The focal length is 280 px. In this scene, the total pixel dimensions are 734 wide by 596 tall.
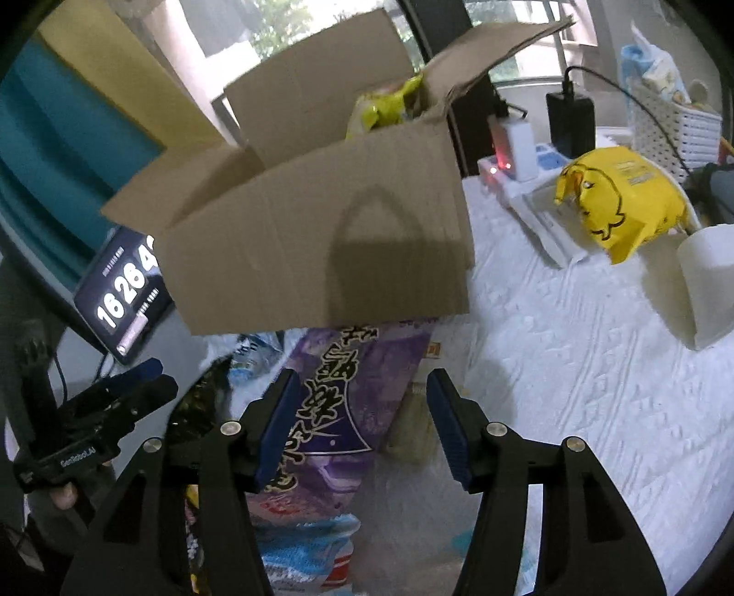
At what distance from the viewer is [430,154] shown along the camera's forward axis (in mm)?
124

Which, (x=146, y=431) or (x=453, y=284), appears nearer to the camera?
(x=453, y=284)

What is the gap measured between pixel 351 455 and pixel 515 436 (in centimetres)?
8.8

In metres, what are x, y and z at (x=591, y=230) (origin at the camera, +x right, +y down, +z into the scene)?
(0.149, -0.046, 0.133)

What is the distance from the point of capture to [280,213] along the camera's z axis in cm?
16.1

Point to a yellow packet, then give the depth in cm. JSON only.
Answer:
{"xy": [385, 107], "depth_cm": 20.2}

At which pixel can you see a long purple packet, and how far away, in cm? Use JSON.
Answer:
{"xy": [339, 399], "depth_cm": 15.4}

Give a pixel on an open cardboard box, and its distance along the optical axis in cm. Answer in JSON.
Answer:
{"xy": [320, 239], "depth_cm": 16.3}

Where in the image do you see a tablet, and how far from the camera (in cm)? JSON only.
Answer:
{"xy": [123, 298], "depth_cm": 35.2}

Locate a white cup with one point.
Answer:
(707, 284)

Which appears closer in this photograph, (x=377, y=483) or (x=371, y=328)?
(x=377, y=483)

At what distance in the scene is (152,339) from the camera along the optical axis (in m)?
0.362

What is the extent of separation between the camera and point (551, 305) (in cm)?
16.4

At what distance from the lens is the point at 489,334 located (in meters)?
0.173

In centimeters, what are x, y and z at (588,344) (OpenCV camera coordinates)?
(14.5, 2.8, 13.5)

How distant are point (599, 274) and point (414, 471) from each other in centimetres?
19.0

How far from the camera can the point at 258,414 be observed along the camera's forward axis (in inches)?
3.26

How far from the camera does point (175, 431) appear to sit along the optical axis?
167 mm

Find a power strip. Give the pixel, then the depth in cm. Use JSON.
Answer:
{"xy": [518, 155], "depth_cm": 19.4}

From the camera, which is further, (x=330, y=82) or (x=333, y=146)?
(x=330, y=82)

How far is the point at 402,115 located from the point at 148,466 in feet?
0.924

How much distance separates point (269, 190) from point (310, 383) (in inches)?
4.78

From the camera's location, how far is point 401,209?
0.142m
